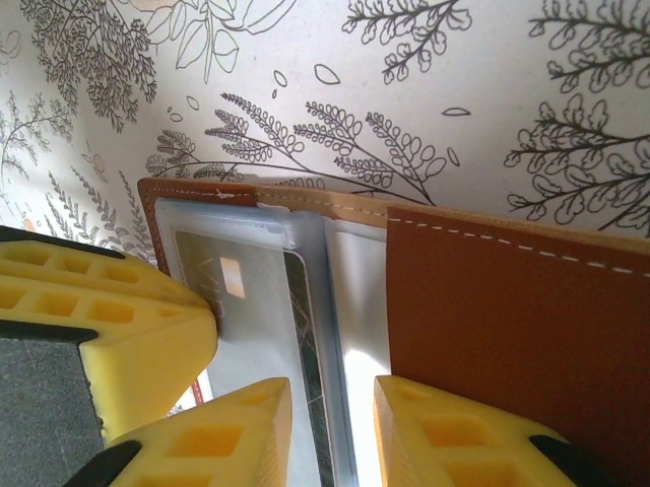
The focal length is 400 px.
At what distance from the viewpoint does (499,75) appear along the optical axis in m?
0.065

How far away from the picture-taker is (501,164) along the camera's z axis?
0.229 feet

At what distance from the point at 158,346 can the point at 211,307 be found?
0.026 meters

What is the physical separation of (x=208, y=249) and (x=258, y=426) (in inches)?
2.21

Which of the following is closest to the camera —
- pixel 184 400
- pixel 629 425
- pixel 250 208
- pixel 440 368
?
pixel 629 425

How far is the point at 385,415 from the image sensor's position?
0.078 metres

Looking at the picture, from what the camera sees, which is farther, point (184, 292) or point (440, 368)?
point (184, 292)

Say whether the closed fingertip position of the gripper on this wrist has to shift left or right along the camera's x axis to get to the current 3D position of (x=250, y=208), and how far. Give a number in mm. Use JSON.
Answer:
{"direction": "left", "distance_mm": 21}

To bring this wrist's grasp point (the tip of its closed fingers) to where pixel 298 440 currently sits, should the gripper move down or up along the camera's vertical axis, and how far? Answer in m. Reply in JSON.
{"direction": "down", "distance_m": 0.022}

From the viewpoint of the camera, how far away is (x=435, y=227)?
0.071 meters

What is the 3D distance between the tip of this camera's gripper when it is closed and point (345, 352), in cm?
1.2

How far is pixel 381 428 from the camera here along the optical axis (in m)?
0.083

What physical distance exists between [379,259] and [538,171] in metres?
0.034

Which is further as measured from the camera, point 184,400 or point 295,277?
point 184,400

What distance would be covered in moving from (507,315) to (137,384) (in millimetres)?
82

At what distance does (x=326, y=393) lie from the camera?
102mm

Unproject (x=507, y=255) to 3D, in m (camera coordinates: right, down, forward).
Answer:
(0.029, 0.002, 0.064)

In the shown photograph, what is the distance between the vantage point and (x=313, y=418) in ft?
0.348

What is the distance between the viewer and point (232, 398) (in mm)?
79

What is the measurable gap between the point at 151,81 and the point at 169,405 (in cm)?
9.5

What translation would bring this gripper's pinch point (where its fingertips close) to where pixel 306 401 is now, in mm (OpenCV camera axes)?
(-7, 7, 12)

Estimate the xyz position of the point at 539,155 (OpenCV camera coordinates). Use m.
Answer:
(0.035, -0.015, 0.066)

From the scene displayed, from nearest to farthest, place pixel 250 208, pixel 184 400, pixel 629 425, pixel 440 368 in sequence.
1. pixel 629 425
2. pixel 440 368
3. pixel 250 208
4. pixel 184 400

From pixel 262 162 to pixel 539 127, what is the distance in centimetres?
6.6

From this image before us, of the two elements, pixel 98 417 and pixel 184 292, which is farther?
pixel 184 292

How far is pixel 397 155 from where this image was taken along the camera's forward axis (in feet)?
0.266

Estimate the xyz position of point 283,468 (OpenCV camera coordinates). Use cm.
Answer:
(-0.9, 4.7, 8.2)
